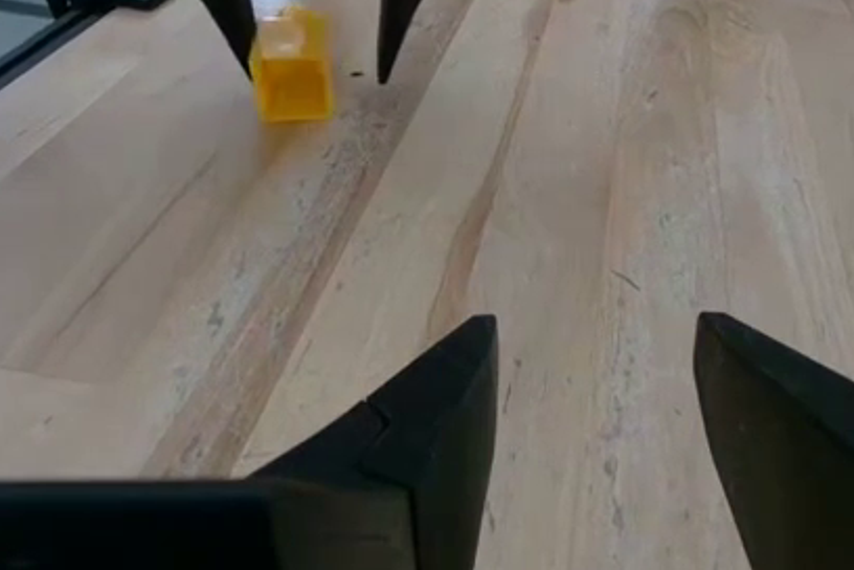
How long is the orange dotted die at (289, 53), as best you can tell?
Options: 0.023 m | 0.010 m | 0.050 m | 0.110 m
0.050 m
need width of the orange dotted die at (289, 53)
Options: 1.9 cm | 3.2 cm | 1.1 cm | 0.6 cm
3.2 cm
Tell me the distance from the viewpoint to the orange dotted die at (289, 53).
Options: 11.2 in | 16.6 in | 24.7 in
11.2 in
